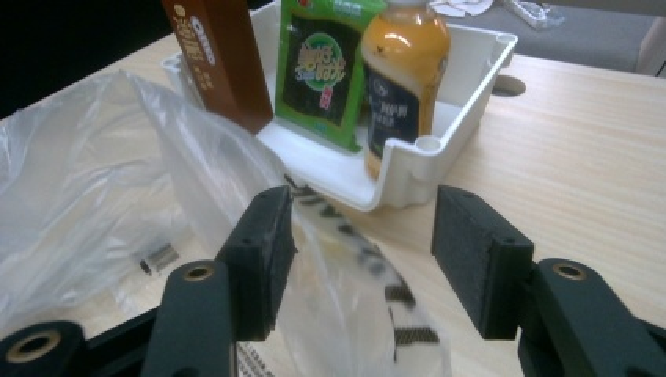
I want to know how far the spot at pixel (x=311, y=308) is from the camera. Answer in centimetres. Around 13.2 centimetres
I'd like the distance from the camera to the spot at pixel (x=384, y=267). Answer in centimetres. Around 13.3 centimetres
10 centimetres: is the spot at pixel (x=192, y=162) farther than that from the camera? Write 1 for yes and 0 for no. 1
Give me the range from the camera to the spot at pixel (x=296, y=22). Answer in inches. Around 12.6 inches
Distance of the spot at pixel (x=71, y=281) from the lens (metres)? Around 0.234 metres
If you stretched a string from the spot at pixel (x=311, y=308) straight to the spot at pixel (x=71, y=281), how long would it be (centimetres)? Around 20.0 centimetres
